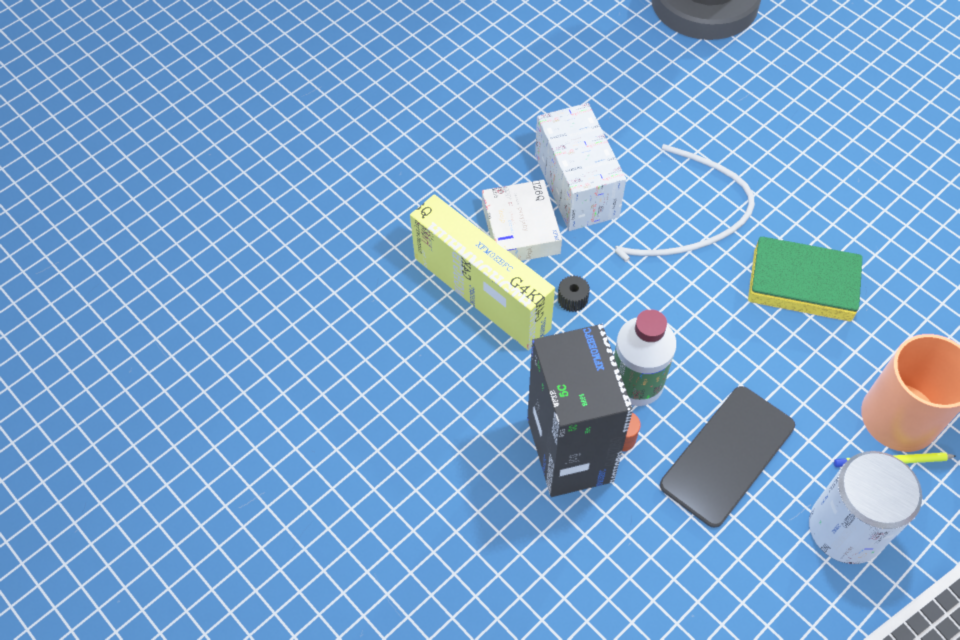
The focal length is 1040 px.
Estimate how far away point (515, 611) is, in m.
0.992
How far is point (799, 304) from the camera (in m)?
1.141
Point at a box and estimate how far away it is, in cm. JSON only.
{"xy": [482, 271], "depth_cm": 108.5}
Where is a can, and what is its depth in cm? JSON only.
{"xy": [865, 507], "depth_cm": 92.5}
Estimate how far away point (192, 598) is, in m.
1.002
